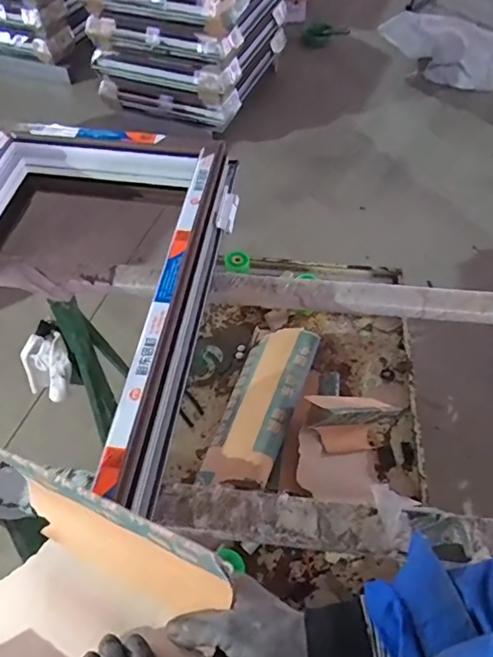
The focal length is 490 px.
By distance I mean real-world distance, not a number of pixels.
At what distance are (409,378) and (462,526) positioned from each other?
405mm

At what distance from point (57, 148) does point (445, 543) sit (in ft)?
3.29

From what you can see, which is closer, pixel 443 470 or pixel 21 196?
pixel 21 196

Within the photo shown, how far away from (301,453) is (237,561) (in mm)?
217

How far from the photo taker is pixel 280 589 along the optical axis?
2.702 feet

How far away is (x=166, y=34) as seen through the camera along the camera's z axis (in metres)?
2.51

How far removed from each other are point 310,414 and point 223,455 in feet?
0.62

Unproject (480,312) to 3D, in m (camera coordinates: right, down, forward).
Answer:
(0.418, -0.029, 0.882)

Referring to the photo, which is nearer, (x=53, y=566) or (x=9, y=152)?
(x=53, y=566)

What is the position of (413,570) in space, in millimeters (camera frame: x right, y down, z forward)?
(150, 217, 444)

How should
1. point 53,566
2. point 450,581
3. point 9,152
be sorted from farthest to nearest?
point 9,152
point 53,566
point 450,581

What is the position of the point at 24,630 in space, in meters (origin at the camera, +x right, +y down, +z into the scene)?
(-0.216, 0.293, 0.479)

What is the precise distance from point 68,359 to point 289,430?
0.56m

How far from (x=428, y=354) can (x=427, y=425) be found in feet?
0.75

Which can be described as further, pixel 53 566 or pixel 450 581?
pixel 53 566

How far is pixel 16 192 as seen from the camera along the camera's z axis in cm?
108.1

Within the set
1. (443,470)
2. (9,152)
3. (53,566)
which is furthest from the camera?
(443,470)

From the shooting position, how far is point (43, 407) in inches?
58.29

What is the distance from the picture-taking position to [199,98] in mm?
2687

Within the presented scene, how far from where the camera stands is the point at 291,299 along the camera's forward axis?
0.94m

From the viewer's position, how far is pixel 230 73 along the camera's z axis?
265.9cm

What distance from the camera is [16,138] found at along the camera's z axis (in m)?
1.02

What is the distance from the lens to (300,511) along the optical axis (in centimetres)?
69.0
